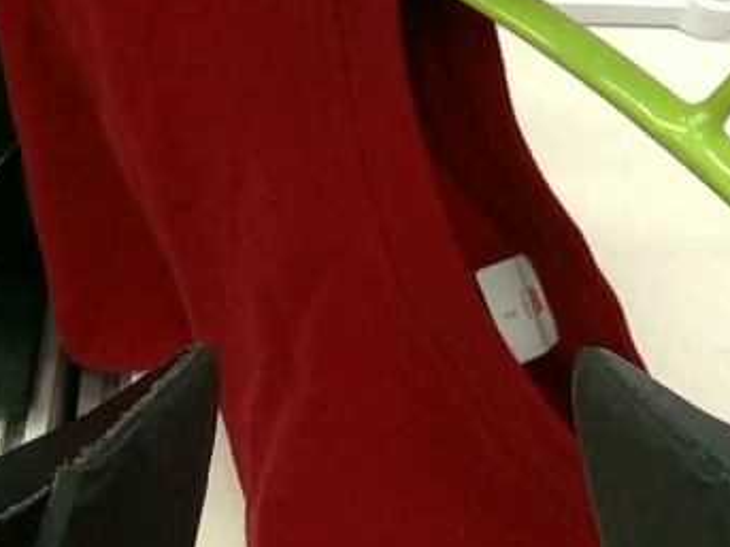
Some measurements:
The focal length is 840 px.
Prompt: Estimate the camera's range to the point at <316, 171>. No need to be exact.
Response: 20 centimeters.

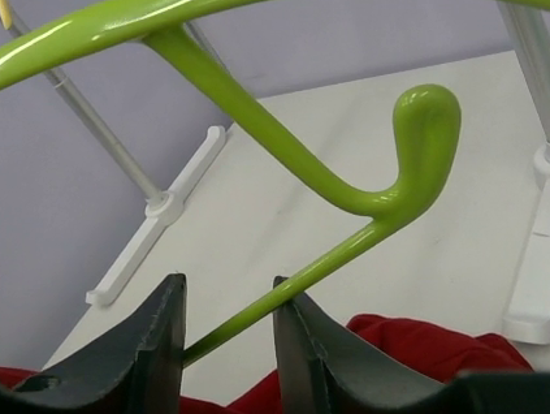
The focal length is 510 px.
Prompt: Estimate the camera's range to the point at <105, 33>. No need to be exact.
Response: 8 centimeters.

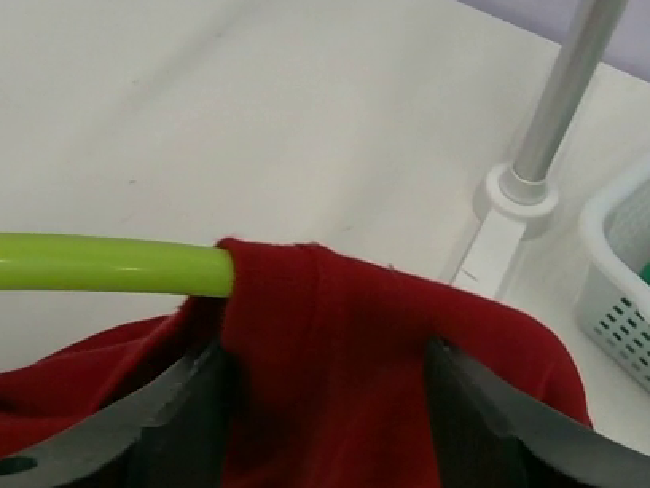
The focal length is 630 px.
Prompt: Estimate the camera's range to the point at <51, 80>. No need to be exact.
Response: 52 centimeters.

